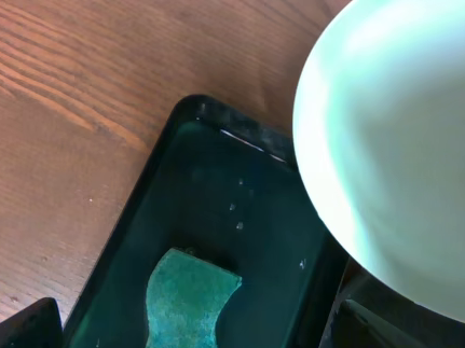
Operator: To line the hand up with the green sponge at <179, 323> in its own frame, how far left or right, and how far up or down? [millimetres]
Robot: 13 millimetres to the left, 139 millimetres down.
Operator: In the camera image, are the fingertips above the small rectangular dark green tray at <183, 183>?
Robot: No.
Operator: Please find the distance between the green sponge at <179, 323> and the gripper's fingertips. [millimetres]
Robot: Approximately 190 millimetres.
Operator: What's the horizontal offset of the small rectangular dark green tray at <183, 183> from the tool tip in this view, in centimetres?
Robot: 1.2 centimetres to the left.
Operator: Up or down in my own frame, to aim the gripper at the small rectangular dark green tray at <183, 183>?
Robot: Down.
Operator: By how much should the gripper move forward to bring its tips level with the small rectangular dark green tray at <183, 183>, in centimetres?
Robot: Approximately 22.0 centimetres.
